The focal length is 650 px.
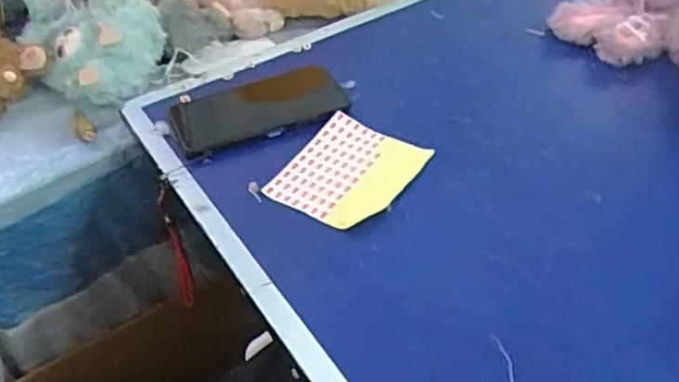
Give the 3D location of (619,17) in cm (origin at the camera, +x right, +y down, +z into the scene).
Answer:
(28.3, -17.7, 69.1)

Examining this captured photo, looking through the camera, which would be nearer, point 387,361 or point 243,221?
point 387,361

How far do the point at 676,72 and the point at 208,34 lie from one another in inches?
18.76

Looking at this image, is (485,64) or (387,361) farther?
(485,64)

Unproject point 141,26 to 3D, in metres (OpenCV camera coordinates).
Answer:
(-0.208, -0.173, 0.663)

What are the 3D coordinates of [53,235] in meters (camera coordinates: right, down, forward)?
(-0.281, 0.044, 0.616)

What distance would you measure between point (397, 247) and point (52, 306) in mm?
398

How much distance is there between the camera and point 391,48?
690 mm

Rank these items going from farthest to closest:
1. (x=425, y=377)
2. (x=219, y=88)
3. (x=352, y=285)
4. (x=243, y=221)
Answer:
1. (x=219, y=88)
2. (x=243, y=221)
3. (x=352, y=285)
4. (x=425, y=377)

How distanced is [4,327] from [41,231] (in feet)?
0.420

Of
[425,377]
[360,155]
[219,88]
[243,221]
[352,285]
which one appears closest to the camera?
[425,377]

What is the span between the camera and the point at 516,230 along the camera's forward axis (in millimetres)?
490

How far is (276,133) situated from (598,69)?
1.054 ft

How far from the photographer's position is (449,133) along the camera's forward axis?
0.590 metres

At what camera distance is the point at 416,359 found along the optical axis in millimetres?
425

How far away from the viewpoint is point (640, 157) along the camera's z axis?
1.808 feet

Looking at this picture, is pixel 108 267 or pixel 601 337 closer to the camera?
pixel 601 337

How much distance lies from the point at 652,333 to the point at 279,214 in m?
0.273

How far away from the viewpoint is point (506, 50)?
67.4cm

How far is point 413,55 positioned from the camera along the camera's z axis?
2.197ft

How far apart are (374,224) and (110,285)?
346 millimetres

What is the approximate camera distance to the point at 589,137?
564 millimetres

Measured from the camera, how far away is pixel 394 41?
70.3 centimetres
